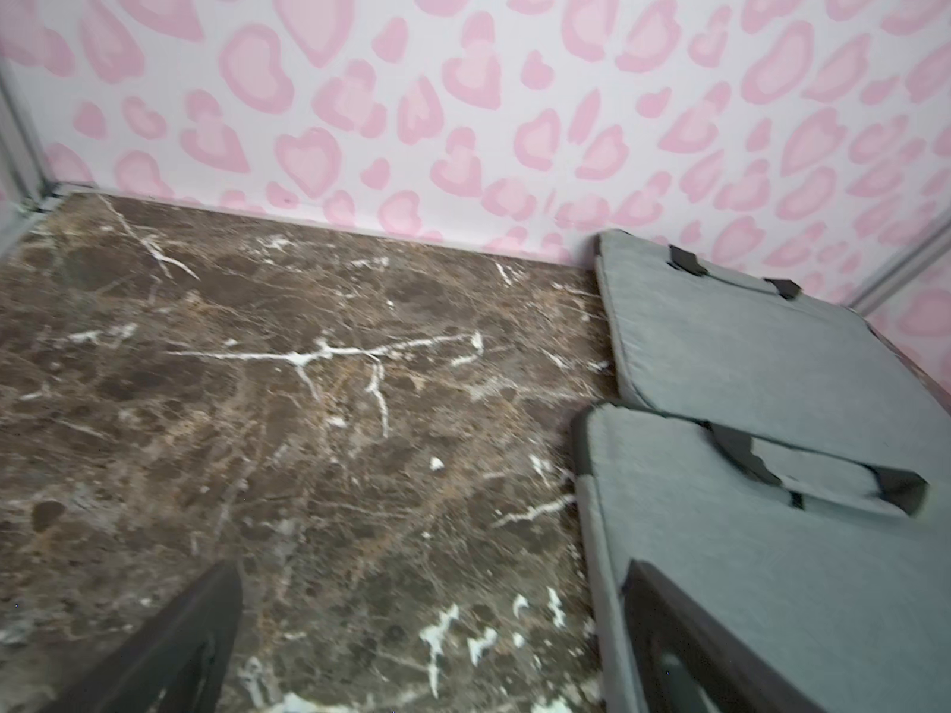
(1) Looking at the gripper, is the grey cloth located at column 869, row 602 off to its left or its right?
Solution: right
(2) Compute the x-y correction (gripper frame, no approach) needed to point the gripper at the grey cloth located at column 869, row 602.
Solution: right 305 mm / down 181 mm
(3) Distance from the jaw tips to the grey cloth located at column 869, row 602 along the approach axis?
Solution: about 112 mm
